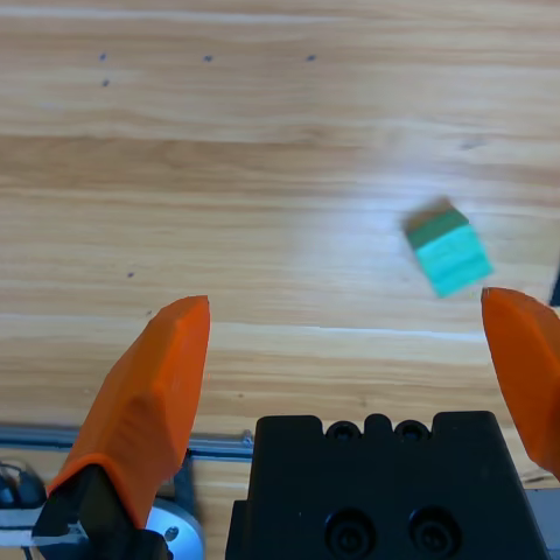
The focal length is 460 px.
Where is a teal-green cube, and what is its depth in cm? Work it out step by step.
Position in the image: (448, 247)
Edge pixels: (433, 218), (466, 285)
Span in pixels = √((466 − 433)² + (285 − 218)²) = 75 px
Real span ≈ 5.3 cm
Depth = focal length × real span / span in pixels = 460 × 5.3 / 75 = 32.5 cm
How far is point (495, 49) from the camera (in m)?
0.289
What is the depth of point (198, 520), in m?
0.449
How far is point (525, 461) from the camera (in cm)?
40.8
